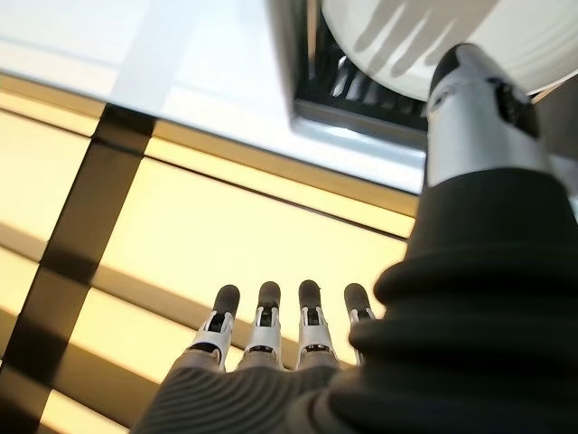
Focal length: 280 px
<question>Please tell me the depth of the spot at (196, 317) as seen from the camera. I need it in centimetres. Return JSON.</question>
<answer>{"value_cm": 44.1}</answer>
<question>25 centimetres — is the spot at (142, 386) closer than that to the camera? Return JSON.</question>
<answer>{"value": false}</answer>
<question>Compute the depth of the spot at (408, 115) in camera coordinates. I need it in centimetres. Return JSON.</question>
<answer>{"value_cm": 26.9}</answer>
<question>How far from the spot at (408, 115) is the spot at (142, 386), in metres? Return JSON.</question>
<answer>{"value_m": 0.539}</answer>
